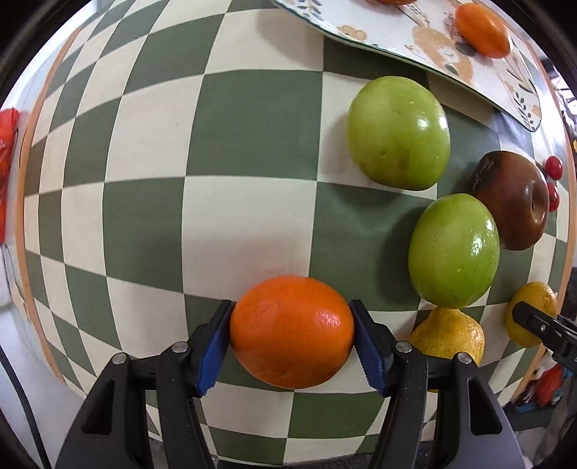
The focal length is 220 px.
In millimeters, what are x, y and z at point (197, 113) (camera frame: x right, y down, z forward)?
(-61, -87, 119)

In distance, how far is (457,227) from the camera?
0.268 feet

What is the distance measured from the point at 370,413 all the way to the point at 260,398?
104 mm

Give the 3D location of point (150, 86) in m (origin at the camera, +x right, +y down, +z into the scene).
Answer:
(-0.110, -0.125, 0.114)

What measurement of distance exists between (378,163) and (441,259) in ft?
0.177

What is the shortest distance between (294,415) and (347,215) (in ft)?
0.563

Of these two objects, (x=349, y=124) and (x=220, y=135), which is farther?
(x=220, y=135)

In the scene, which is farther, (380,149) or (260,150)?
(260,150)

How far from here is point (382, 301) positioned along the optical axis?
134 mm

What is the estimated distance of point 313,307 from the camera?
0.292 ft

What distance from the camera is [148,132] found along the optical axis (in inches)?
4.76

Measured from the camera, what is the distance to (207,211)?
0.128 meters

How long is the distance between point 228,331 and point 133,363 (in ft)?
0.162

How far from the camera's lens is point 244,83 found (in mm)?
115

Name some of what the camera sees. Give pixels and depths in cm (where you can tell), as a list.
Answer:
- glossy green apple (453, 250): 8.2 cm
- knobbly yellow lemon (449, 333)
- flat patterned tray (426, 39)
- dark brown-red apple (511, 200)
- green-and-cream chequered table (230, 152): 12.3 cm
- small orange-red oval fruit (482, 30)

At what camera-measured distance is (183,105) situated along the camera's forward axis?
0.386 feet

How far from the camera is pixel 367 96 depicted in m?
0.082
